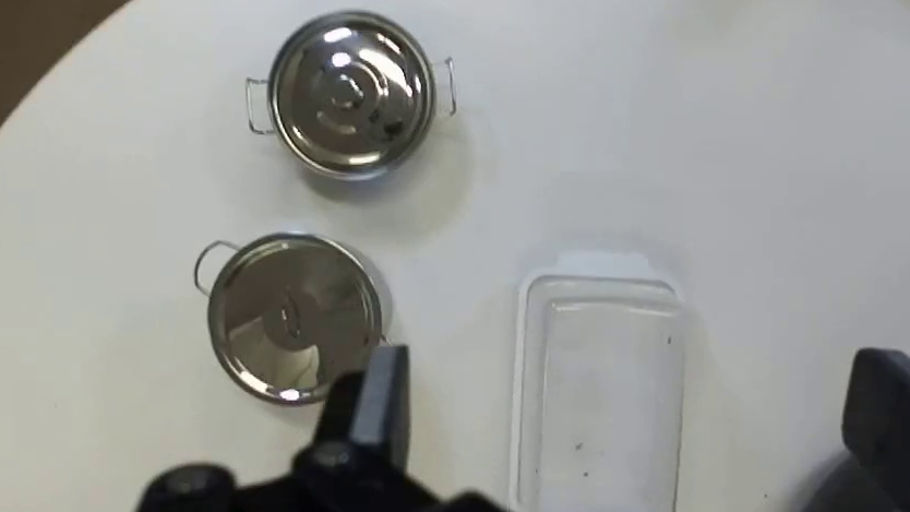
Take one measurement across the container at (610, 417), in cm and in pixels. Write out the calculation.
Physical size ~ 10.9 cm
Edges: (513, 404), (682, 414)
Size in pixels = sqrt((682 - 513)**2 + (414 - 404)**2) = 169 px
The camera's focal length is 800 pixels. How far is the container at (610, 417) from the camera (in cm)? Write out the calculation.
Depth = focal length * physical size / size in pixels = 800 * 10.9 / 169 = 51.6 cm
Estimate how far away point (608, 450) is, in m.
0.519
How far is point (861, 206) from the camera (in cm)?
50.0
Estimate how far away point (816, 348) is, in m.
0.508
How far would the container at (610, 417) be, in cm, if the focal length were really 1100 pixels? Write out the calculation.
Depth = focal length * physical size / size in pixels = 1100 * 10.9 / 169 = 70.9 cm
